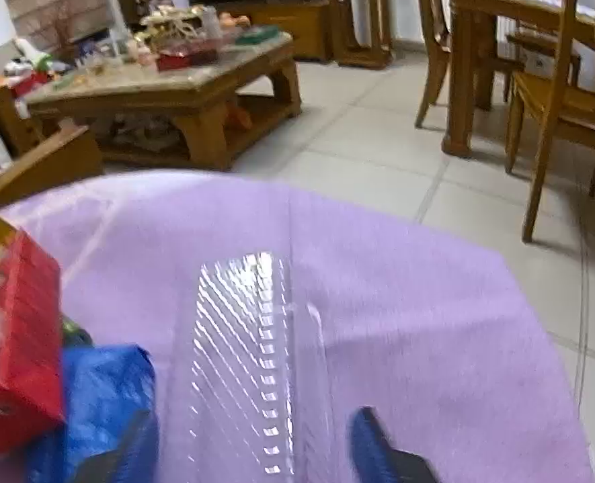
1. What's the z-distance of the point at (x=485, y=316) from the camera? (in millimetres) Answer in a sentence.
The camera sees the point at (x=485, y=316) at a depth of 175 millimetres.
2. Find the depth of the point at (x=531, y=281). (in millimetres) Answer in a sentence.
The point at (x=531, y=281) is at a depth of 1247 millimetres.
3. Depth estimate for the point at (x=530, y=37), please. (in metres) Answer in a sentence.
The estimated depth of the point at (x=530, y=37) from the camera is 2.168 metres.
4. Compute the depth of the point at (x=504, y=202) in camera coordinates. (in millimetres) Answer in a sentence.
From the viewpoint of this photo, the point at (x=504, y=202) is 1592 millimetres away.
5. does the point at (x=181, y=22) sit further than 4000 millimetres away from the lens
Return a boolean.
false
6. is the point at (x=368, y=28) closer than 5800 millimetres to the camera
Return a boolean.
true
